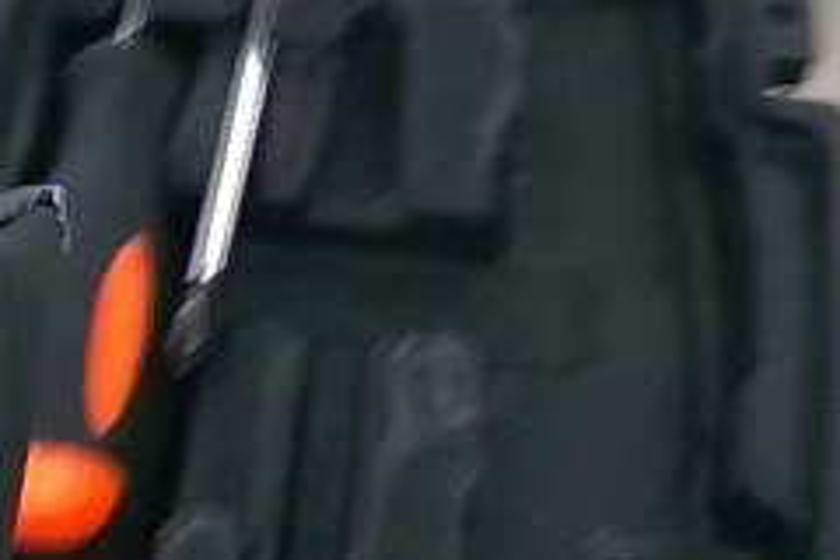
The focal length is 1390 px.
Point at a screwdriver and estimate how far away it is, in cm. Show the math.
Location: (120, 82)
Edge pixels: (65, 133), (166, 143)
Span in pixels = sqrt((166 - 65)^2 + (143 - 133)^2) = 101 px
True span ≈ 1.6 cm
Distance from the camera = focal length * true span / span in pixels = 1390 * 1.6 / 101 = 22.0 cm
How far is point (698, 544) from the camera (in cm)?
19.6
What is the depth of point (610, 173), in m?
0.24
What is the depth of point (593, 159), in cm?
24.0
